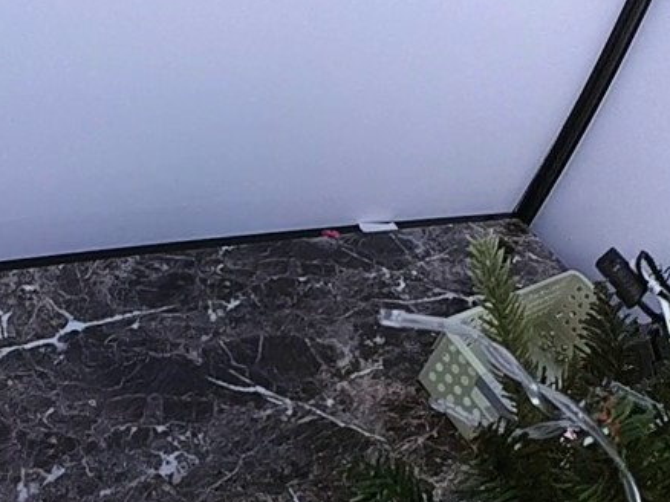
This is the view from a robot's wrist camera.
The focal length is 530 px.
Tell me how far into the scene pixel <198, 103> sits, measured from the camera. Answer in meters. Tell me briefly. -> The range from the camera to pixel <198, 103> is 0.494m.
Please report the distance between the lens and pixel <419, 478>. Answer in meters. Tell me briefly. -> From the viewpoint of this photo, pixel <419, 478> is 0.434m away.
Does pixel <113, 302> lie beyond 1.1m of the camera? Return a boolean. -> false
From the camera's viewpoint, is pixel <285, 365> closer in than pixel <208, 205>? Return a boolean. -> true
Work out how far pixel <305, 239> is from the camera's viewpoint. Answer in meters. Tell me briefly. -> The distance from the camera to pixel <305, 239> is 0.651m.
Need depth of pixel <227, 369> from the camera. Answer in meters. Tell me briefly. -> The photo places pixel <227, 369> at a depth of 0.459m.
